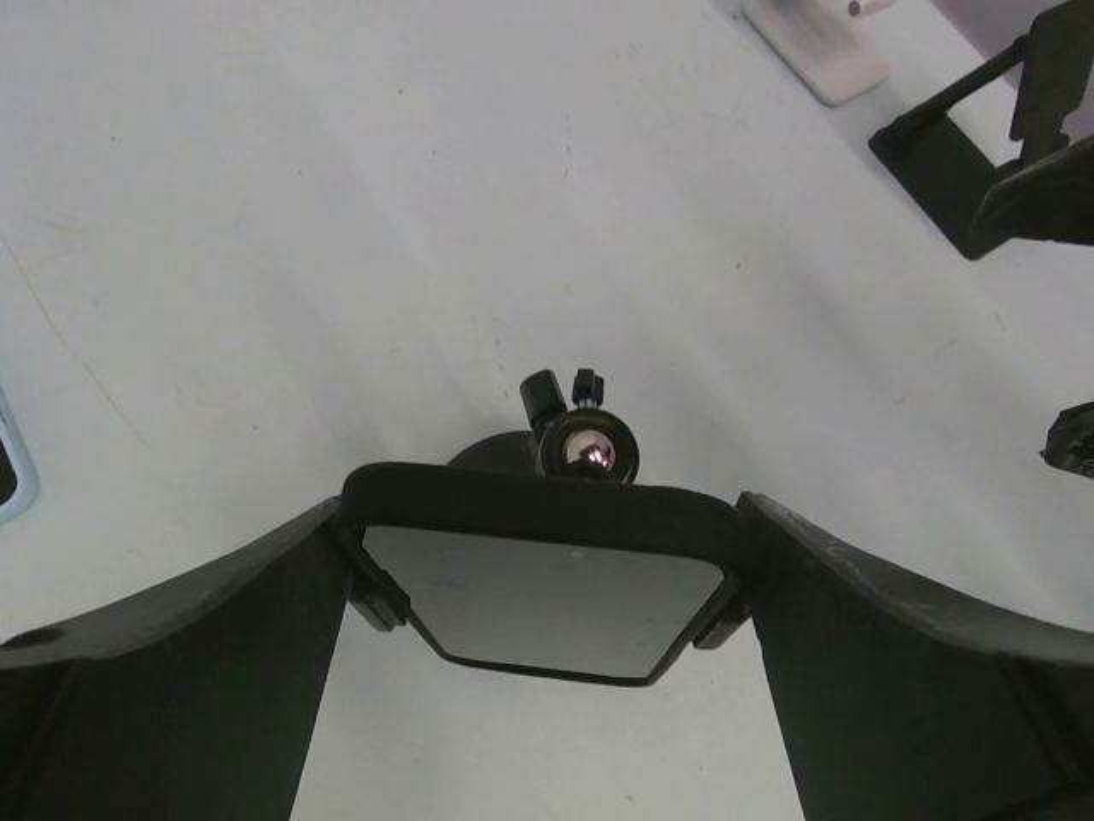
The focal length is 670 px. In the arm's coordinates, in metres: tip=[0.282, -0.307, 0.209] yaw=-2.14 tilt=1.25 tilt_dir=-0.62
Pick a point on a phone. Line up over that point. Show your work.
Phone: at (17, 469)
Going straight down, the gripper lands at: (490, 592)
Gap right in the picture ≈ -0.225 m
Gap up in the picture ≈ 0.051 m
Picture right, in the arm's axes = (cos(yaw), sin(yaw)) = (cos(-2.14), sin(-2.14)) = (-0.539, -0.842)
Picture up, in the arm's axes = (-sin(yaw), cos(yaw)) = (0.842, -0.539)
Move = gap right · picture right + gap up · picture up = -0.225 · (-0.539, -0.842) + 0.051 · (0.842, -0.539) = (0.164, 0.162) m
Goal = tip + move = (0.282, -0.307) + (0.164, 0.162) = (0.446, -0.145) m
Distance to move = √(0.164² + 0.162²) = 0.231 m
Lined up before the move (within 0.02 m)? 0.231 ≥ 0.02, so no
